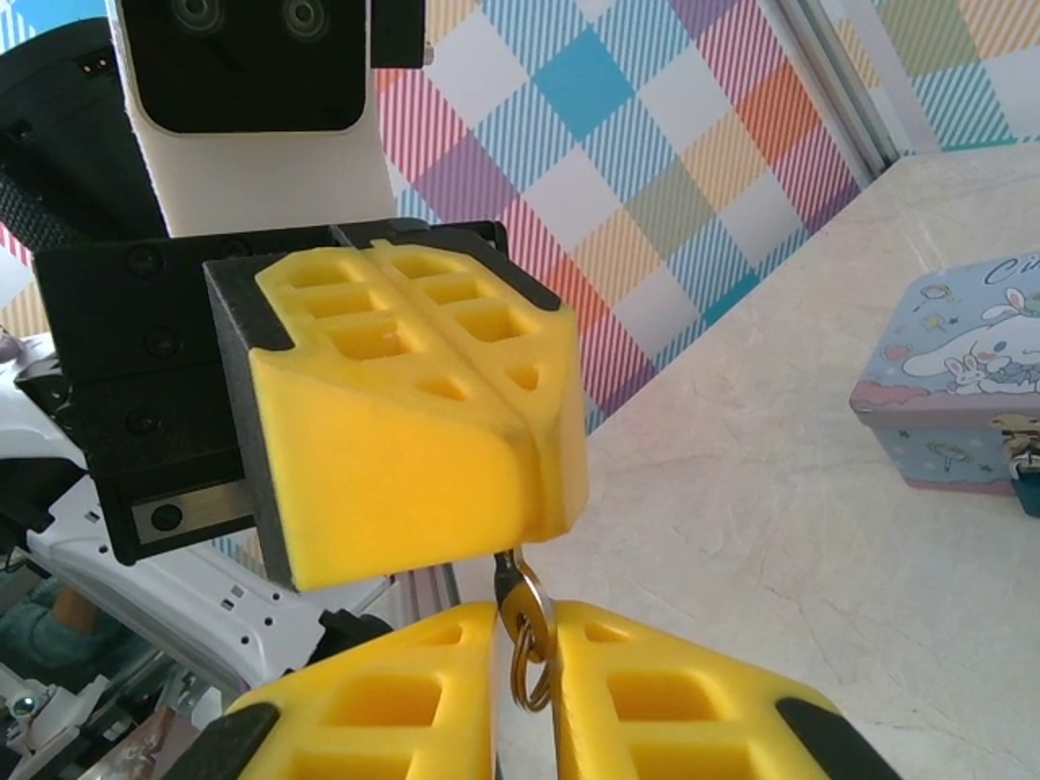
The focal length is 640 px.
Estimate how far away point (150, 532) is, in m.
0.132
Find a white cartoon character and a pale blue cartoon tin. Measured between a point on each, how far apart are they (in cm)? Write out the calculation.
White cartoon character: at (1005, 348), depth ≈ 33.8 cm
Pale blue cartoon tin: at (948, 389), depth ≈ 34.4 cm
Difference across the image ≈ 3.5 cm
Depth difference = 34.4 − 33.8 = 0.6 cm
Distance = √(difference across the image² + depth difference²) = √(3.5² + 0.6²) = 3.6 cm
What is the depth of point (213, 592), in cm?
43.0
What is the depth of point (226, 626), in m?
0.424
